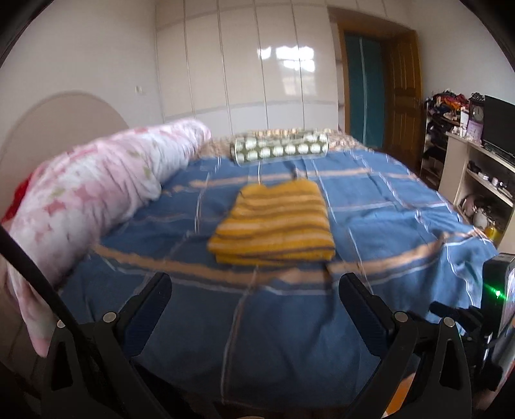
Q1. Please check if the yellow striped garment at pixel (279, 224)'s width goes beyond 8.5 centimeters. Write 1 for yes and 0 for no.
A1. 1

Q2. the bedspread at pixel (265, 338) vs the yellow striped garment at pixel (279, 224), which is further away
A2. yellow striped garment

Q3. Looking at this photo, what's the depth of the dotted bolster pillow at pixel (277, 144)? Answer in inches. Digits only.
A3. 29.5

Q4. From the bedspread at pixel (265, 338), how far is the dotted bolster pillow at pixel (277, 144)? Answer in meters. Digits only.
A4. 0.695

